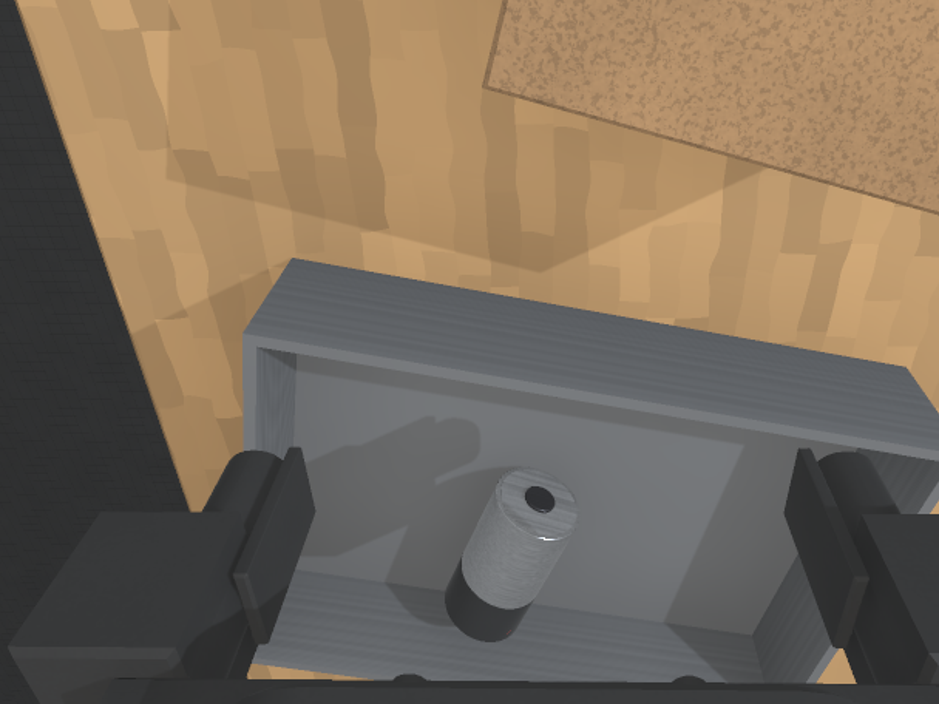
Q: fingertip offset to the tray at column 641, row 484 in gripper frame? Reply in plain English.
2.9 centimetres right, 6.3 centimetres down and 6.2 centimetres forward in the gripper frame.
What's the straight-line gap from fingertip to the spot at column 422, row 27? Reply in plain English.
The spot at column 422, row 27 is 10.0 centimetres away.
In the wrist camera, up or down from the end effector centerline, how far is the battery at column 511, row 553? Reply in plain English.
I'd say 6.5 centimetres down.
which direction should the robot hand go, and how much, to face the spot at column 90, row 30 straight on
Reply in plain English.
Roughly 10.2 centimetres left and 7.0 centimetres up.
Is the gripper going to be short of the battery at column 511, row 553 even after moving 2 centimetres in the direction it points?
Yes
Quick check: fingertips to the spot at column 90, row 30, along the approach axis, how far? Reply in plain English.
I'd say 6.5 centimetres.
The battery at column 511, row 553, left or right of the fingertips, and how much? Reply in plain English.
Around 0.9 centimetres left.
